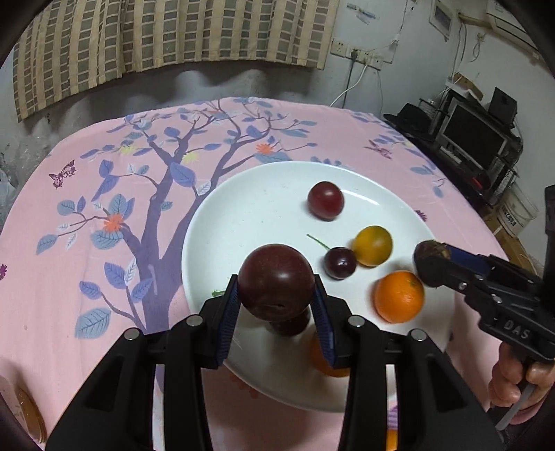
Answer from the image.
<question>If a sheet were pulled sideways across the picture so it covered the smooth dark red plum before the orange tangerine located at (399, 297), which side would it come from, left or right?
1: left
2: right</question>
<answer>1: left</answer>
<question>From the camera, which is not to the right of the other, the smooth dark red plum or the yellow-orange tomato located at (372, 245)?
1: the smooth dark red plum
2: the yellow-orange tomato</question>
<answer>1: the smooth dark red plum</answer>
<question>If the photo were rotated a quarter turn counterclockwise, would the yellow-orange tomato located at (372, 245) end up nearer the bottom or top?
1: bottom
2: top</question>
<answer>2: top</answer>
<question>Which side should I shove the orange tangerine located at (399, 297) from, left or right, so it slides out of the frame across the closer side edge?
1: left
2: right</question>
<answer>1: left</answer>
<question>If the camera may only move in a straight line, which of the smooth dark red plum or the dark cherry located at (340, 263) is the longer trip to bump?
1: the smooth dark red plum
2: the dark cherry</question>
<answer>2: the dark cherry</answer>
